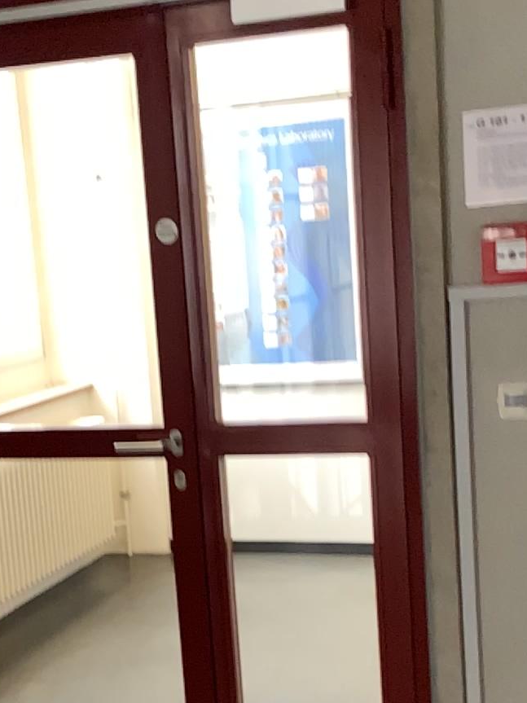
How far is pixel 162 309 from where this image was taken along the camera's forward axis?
3.39 metres

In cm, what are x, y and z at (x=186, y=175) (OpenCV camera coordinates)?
(-20, -45, 338)

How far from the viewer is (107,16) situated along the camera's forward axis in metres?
3.36

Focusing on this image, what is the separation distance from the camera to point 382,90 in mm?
3079

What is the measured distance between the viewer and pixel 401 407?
318cm

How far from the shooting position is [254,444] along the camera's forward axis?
11.2 ft

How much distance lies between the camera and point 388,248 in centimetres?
312

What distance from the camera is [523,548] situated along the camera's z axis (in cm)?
316

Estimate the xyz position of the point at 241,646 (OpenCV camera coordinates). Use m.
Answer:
(-0.08, 1.10, 4.79)

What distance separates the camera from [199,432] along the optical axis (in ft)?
11.1

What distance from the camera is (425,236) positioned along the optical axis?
3.11 metres
